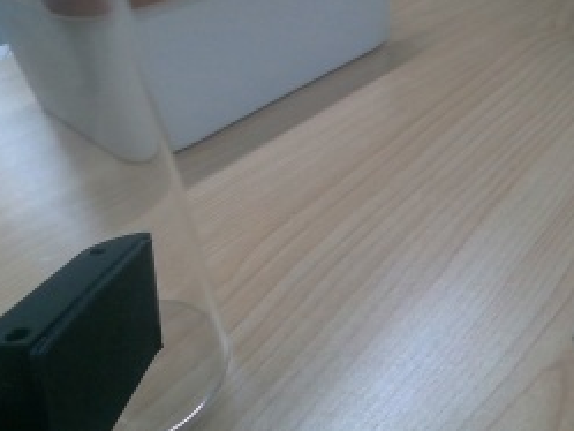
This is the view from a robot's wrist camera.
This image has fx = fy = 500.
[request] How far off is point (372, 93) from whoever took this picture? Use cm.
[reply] about 33.9 centimetres
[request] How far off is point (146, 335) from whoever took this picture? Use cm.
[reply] about 9.5 centimetres
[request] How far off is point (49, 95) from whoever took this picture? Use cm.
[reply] about 10.0 centimetres
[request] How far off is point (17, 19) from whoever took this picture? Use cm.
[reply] about 9.2 centimetres
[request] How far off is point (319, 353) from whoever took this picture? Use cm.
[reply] about 18.1 centimetres
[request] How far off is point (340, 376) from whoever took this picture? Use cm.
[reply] about 17.2 centimetres
